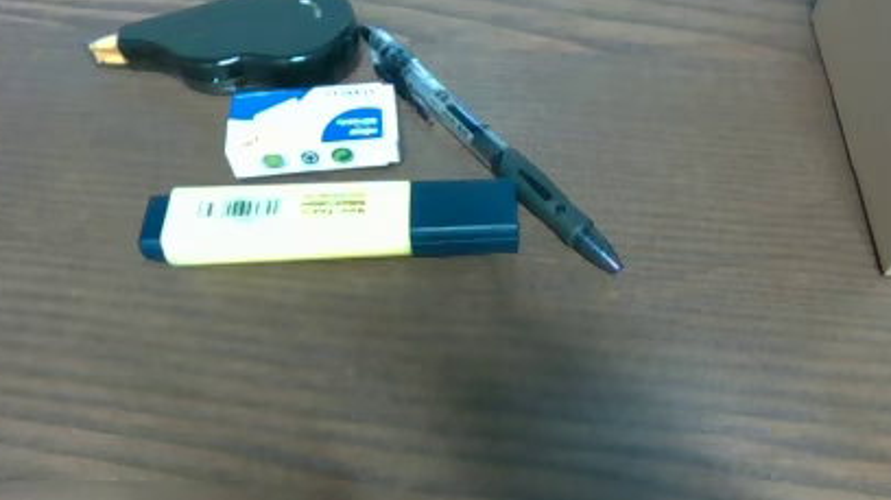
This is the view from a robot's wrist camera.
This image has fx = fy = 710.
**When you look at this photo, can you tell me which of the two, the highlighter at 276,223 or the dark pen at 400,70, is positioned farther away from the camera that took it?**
The dark pen.

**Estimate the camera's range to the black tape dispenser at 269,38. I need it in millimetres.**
Approx. 253 millimetres.

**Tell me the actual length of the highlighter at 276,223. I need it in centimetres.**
Approx. 11 centimetres.

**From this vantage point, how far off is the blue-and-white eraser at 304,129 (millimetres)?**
Approx. 233 millimetres.

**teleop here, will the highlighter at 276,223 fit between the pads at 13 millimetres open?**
No.

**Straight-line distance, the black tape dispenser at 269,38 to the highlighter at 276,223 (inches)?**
Approx. 3 inches.

